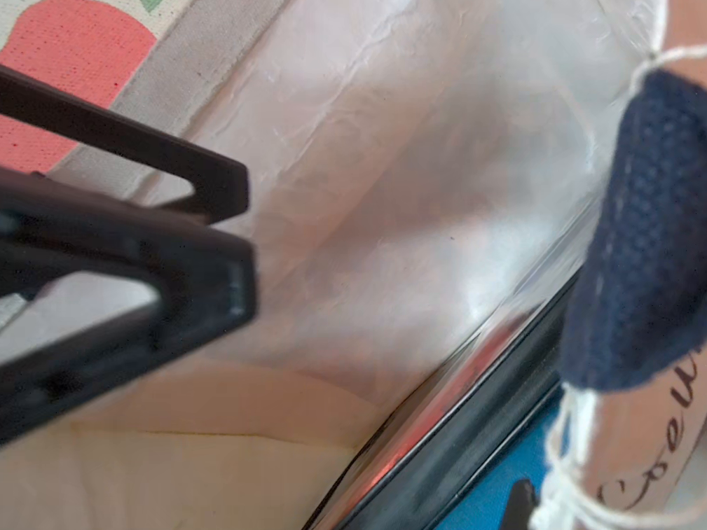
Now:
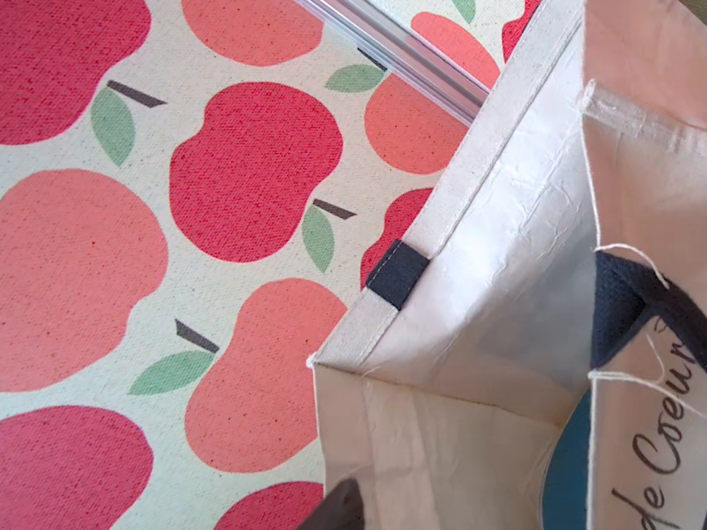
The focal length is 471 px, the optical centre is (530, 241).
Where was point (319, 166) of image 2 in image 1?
out of view
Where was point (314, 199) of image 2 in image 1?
out of view
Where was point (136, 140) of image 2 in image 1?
out of view
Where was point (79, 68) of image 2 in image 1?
out of view
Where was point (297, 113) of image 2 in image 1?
out of view
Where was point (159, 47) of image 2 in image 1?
out of view
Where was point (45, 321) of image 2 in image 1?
out of view
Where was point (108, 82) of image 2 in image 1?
out of view
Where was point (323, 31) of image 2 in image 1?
out of view
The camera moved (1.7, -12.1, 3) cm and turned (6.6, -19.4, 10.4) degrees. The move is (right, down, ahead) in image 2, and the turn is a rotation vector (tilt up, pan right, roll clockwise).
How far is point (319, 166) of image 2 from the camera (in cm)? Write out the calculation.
Same point in image 1: out of view, so can't triangulate
Estimated depth ~ 53.2 cm
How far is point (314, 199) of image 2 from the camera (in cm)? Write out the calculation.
Same point in image 1: out of view, so can't triangulate
Estimated depth ~ 52.7 cm
